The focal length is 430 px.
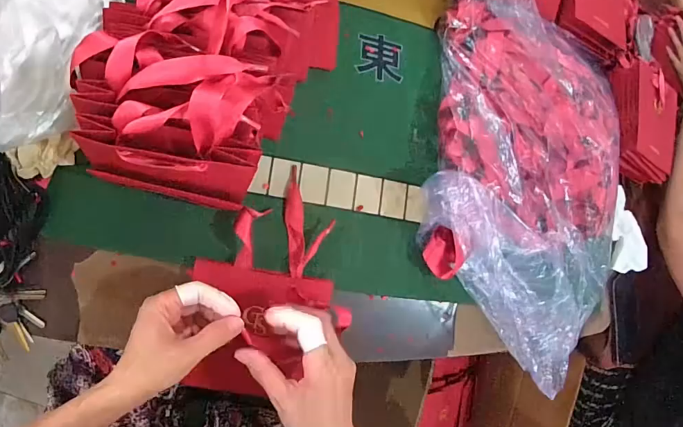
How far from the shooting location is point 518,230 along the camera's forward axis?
0.465m

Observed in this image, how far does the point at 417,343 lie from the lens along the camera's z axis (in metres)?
0.478

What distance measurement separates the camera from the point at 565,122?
1.529 feet

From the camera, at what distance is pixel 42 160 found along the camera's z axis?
333mm

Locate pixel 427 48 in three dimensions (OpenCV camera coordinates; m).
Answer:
(0.117, -0.198, 0.499)

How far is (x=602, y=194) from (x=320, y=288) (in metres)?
0.376

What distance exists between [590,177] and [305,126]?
36.3 cm

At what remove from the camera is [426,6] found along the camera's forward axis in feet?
1.642

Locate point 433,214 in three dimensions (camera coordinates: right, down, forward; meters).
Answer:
(0.097, 0.002, 0.439)

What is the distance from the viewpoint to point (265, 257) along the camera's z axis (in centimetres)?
43.5

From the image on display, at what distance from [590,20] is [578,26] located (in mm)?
28

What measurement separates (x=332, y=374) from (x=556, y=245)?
34.0cm

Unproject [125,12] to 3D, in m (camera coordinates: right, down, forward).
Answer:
(-0.167, -0.166, 0.287)

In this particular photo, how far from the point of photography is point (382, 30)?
0.485m

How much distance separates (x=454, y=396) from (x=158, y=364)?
2.304 feet

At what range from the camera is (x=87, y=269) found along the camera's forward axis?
37.5cm

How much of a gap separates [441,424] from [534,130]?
62.6cm

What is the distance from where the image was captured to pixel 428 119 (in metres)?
0.490
